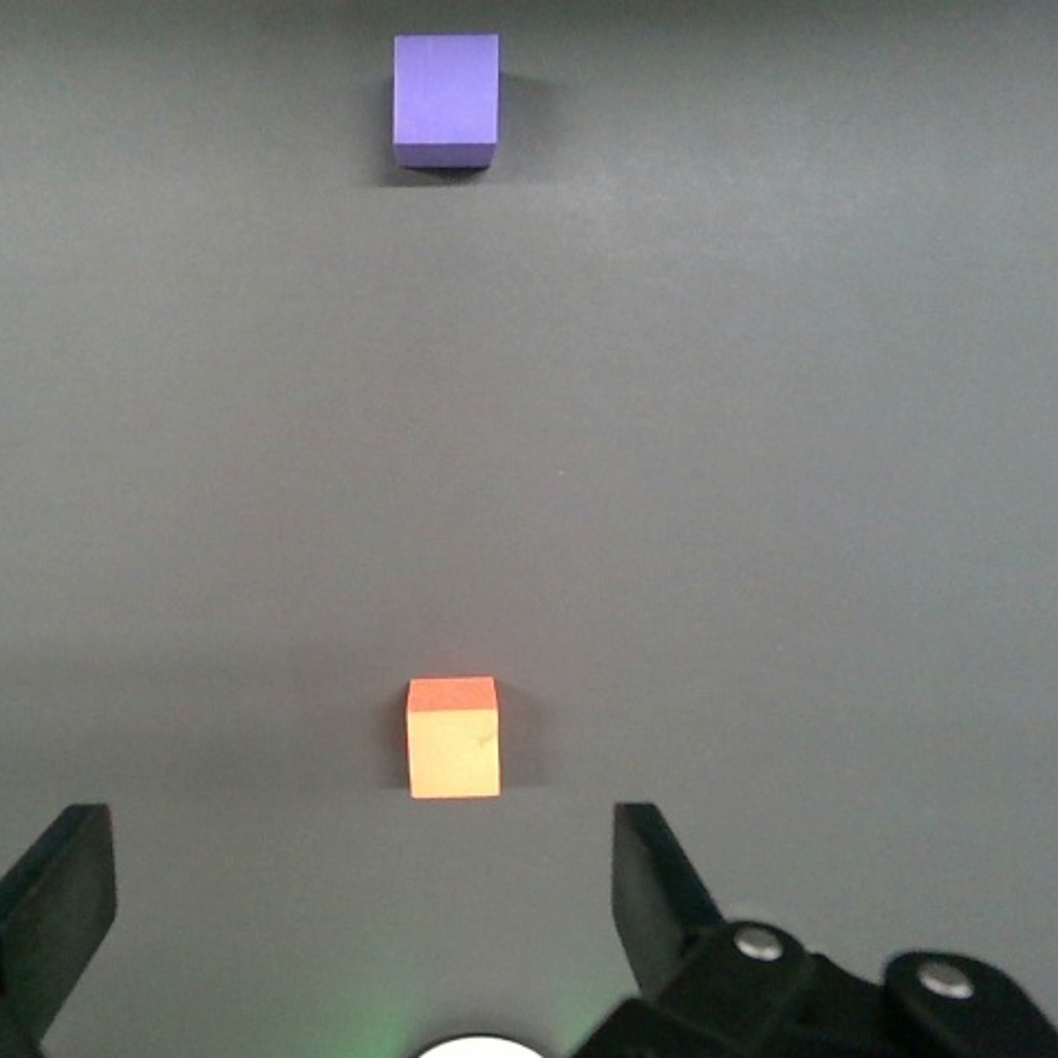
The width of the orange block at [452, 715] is 2.3 inches.
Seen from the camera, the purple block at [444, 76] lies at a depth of 19.6 inches.
